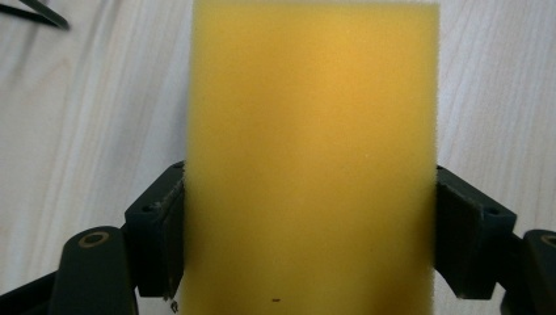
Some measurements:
Measured point to point, the spot at (382, 32) and the sponge at (311, 158) are 36 millimetres apart.
Measured point to point, the spot at (105, 130) and the spot at (466, 113) are 166 millimetres apart.
Measured point to point, the spot at (466, 236) and the spot at (543, 29) are 126 millimetres apart.
